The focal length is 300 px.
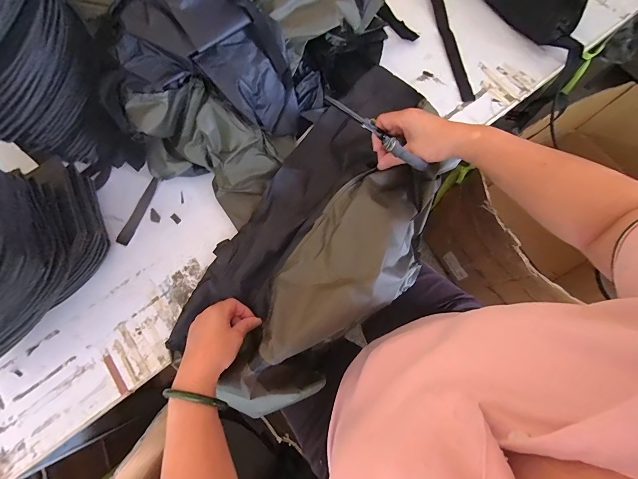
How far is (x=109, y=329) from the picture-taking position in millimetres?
454

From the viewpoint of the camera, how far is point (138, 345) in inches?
17.70

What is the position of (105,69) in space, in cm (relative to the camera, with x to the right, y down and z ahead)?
(-32.4, -25.9, 45.6)

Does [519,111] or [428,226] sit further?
[428,226]

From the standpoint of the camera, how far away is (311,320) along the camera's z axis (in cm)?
39.4

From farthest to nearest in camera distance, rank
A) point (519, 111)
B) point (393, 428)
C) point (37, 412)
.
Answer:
point (519, 111)
point (37, 412)
point (393, 428)

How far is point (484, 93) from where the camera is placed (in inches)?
21.46

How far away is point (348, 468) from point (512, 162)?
0.372 metres

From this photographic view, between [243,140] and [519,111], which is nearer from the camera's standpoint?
[243,140]

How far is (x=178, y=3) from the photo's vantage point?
0.362 m

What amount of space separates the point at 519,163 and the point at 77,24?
2.041ft

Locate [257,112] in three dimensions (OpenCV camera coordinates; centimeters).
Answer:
(-9.4, -19.6, 46.2)

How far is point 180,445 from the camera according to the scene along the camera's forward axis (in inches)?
12.10

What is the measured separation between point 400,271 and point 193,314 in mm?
311

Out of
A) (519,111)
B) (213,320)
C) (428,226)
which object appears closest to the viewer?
(213,320)

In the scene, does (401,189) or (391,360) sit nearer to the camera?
(391,360)

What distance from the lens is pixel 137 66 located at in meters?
0.389

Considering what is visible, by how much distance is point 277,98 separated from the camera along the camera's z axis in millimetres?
468

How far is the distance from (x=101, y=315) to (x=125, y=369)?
0.092 m

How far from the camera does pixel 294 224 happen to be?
46.6 cm

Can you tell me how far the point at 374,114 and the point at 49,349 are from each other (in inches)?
24.88

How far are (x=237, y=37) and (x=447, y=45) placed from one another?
406mm

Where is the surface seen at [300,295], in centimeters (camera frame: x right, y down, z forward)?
(-2.5, 7.5, 40.5)
